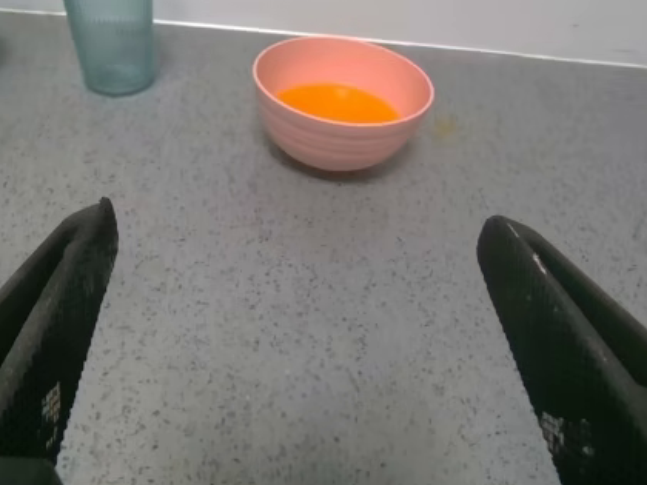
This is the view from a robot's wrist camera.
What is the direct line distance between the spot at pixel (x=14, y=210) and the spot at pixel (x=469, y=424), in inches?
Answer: 13.4
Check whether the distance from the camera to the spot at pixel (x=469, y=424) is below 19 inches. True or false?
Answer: True.
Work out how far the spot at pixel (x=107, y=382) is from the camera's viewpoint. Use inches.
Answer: 10.5
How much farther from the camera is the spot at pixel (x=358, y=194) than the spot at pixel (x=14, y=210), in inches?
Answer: 2.9
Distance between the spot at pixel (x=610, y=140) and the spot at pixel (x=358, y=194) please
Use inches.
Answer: 11.6
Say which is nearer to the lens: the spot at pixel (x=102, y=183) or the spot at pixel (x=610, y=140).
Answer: spot at pixel (x=102, y=183)
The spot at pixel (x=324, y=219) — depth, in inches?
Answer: 15.5
